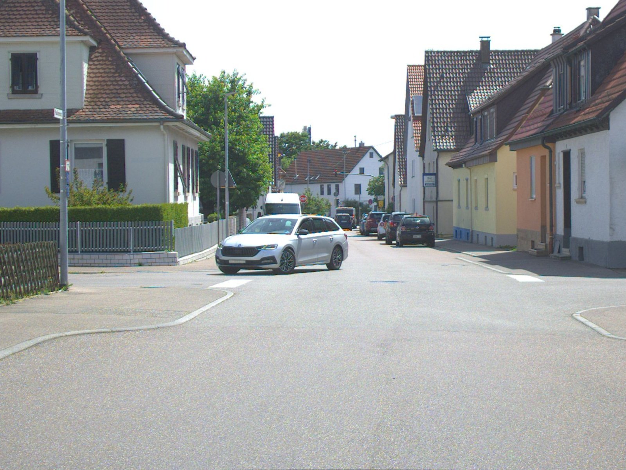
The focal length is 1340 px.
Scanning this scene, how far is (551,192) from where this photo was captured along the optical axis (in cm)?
4307

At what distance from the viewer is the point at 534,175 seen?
46499mm

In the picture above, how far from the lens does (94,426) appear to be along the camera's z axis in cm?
961

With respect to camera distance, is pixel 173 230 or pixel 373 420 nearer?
pixel 373 420

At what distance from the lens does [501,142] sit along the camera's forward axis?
57.4 metres

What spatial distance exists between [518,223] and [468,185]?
1414 cm

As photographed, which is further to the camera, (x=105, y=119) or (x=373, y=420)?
(x=105, y=119)

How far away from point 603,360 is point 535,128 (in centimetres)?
3347

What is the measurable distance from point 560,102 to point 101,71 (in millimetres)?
15590

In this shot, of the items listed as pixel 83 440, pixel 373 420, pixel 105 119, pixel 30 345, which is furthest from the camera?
pixel 105 119

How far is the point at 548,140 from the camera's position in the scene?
42.3 metres

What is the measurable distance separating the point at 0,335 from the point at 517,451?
8488 mm

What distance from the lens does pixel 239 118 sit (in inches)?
2500

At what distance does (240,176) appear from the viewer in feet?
173

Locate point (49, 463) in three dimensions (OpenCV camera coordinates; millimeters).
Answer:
(-1598, 1375, 8150)

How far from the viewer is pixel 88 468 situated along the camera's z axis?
810 centimetres

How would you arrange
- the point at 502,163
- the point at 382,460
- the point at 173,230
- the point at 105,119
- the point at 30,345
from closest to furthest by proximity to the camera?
1. the point at 382,460
2. the point at 30,345
3. the point at 173,230
4. the point at 105,119
5. the point at 502,163

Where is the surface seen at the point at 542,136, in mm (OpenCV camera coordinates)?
(7390, -3161, 43065)

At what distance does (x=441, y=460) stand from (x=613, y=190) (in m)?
27.0

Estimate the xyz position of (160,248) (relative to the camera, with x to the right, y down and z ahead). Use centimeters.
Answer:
(-423, 37, 3743)

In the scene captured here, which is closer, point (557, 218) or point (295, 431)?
point (295, 431)

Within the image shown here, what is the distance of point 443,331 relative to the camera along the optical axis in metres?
17.4

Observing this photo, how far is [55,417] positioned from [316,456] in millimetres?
2456
